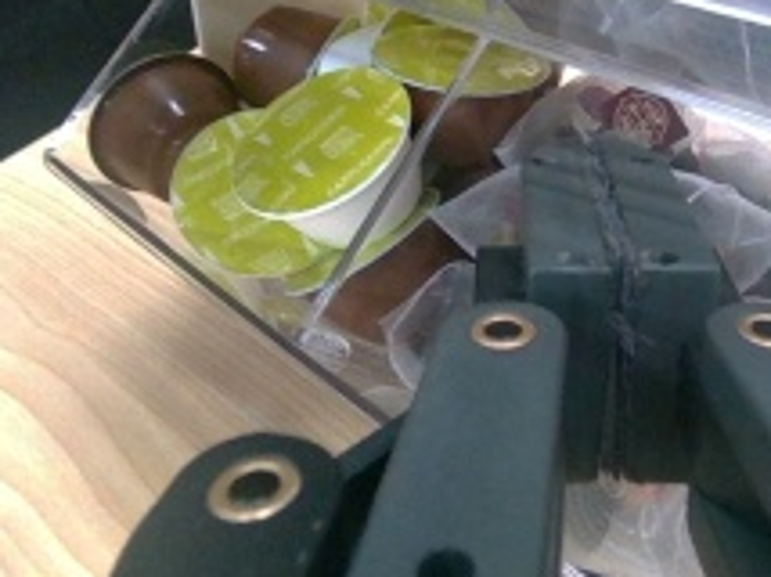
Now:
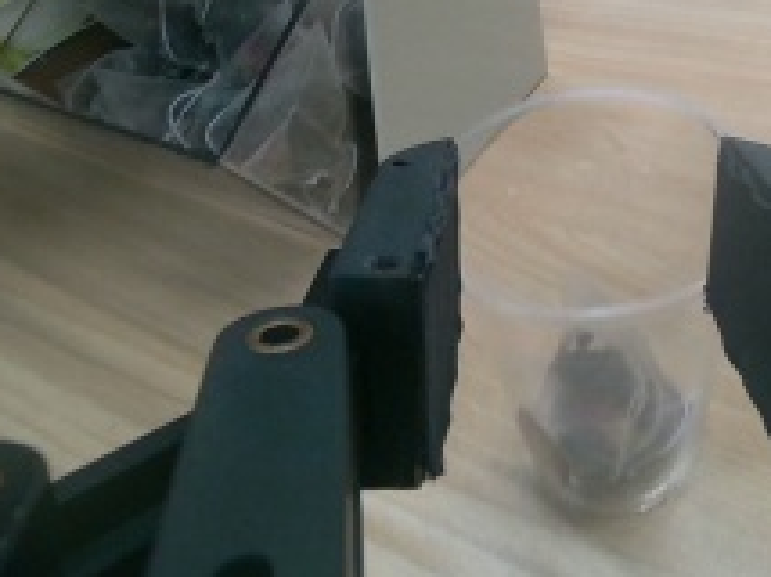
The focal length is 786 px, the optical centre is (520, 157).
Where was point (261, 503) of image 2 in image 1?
on the gripper
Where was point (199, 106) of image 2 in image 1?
hidden
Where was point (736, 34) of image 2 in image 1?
out of view
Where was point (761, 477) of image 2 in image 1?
out of view
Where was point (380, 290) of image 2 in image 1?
on the gripper
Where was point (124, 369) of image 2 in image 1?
out of view
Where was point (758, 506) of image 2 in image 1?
out of view
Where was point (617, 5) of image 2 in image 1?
out of view
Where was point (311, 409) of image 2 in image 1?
on the gripper
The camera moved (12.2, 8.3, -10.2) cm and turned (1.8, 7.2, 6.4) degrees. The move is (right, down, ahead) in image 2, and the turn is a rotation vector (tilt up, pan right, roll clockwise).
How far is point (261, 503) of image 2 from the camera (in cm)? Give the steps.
In image 1: it moves with the camera, so can't triangulate
Depth ≈ 5.2 cm
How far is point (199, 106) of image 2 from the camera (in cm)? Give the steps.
In image 1: hidden, so can't triangulate
Depth ≈ 25.9 cm
